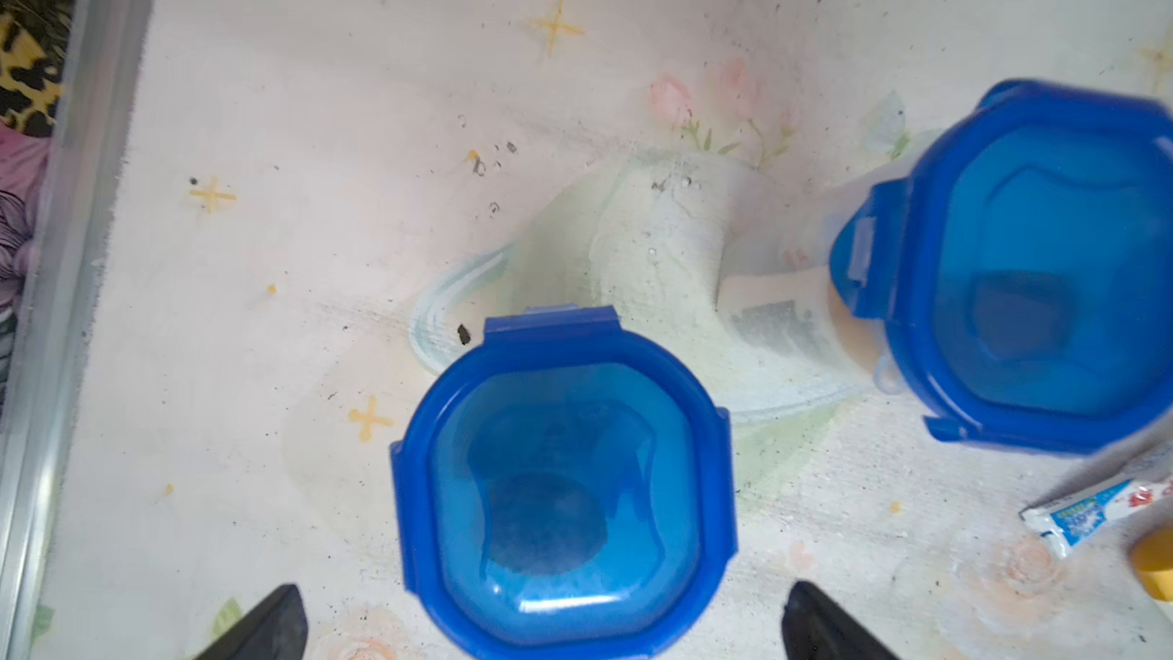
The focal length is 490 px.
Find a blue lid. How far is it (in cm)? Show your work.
Pixel: (562, 466)
Endpoints: (397, 509), (731, 472)
Size in pixels = √((731 - 397)² + (509 - 472)²) = 336 px
True size ≈ 8.1 cm
Depth = focal length × true size / size in pixels = 490 × 8.1 / 336 = 11.8 cm
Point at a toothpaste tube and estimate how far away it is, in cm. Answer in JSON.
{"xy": [1092, 505], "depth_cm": 26.7}
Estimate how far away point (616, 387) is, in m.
0.12
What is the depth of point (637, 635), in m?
0.12
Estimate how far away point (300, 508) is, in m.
0.26
